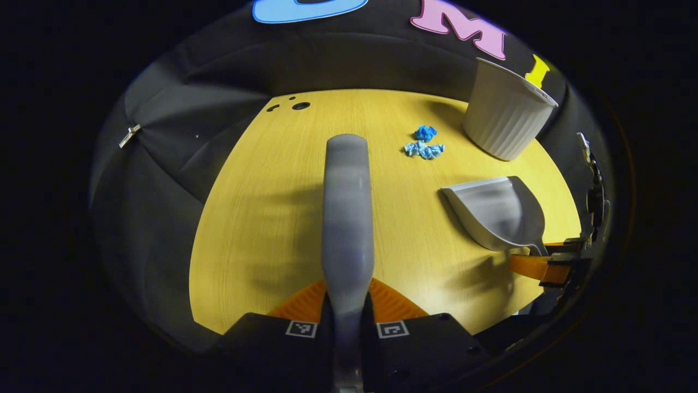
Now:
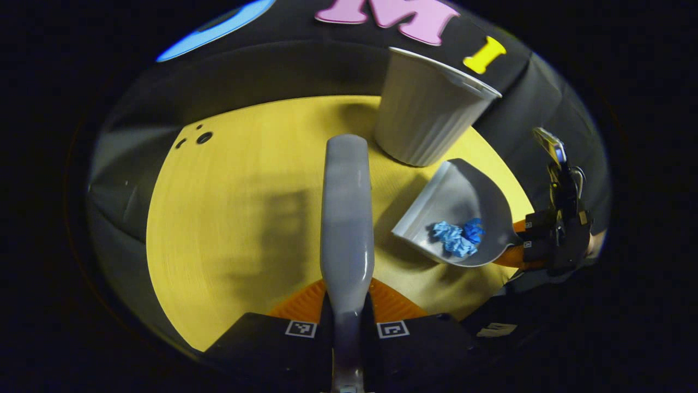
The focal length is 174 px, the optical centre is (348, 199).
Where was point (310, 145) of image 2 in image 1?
[402, 129]
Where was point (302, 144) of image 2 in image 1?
[396, 127]
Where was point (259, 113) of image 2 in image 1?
[352, 98]
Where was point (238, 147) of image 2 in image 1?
[337, 120]
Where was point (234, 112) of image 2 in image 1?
[327, 95]
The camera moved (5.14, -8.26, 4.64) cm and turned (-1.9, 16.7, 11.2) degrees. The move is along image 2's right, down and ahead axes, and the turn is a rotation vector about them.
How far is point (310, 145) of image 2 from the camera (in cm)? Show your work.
Same point in image 1: (402, 129)
Lens distortion: too large to triangulate
Depth ≈ 30.7 cm
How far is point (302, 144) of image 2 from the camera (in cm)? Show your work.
Same point in image 1: (396, 127)
Lens distortion: too large to triangulate
Depth ≈ 30.6 cm
